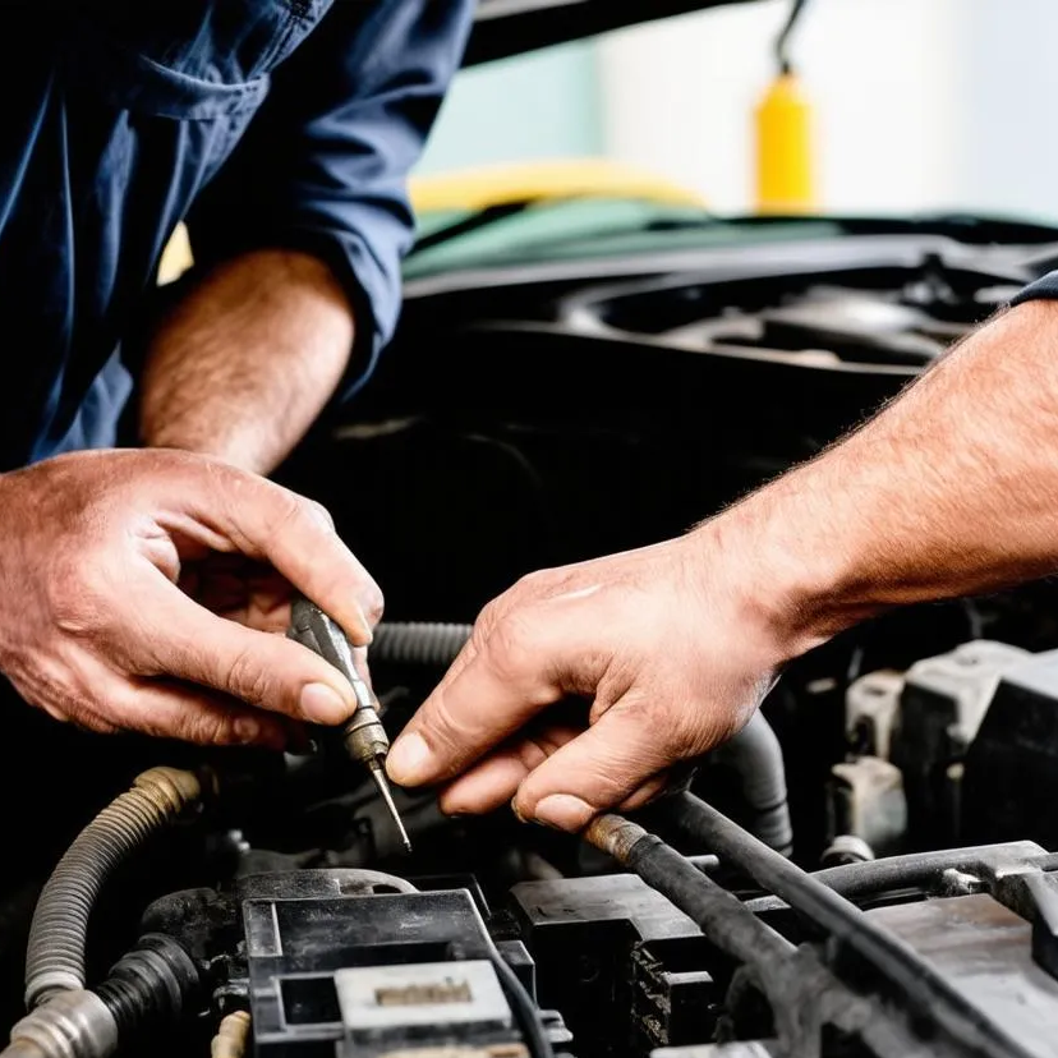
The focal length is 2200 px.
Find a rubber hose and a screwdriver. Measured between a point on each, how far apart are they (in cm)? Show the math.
Rubber hose: at (92, 873), depth: about 110.4 cm
Screwdriver: at (364, 718), depth: about 116.3 cm
Gap across the image: about 15.4 cm
Depth gap = 116.3 - 110.4 = 5.9 cm
Straight-line distance = sqrt(gap across the image^2 + depth gap^2) = sqrt(15.4^2 + 5.9^2) = 16.5 cm
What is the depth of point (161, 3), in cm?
127.5
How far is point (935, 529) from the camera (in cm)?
113.7
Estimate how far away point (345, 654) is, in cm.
117.6
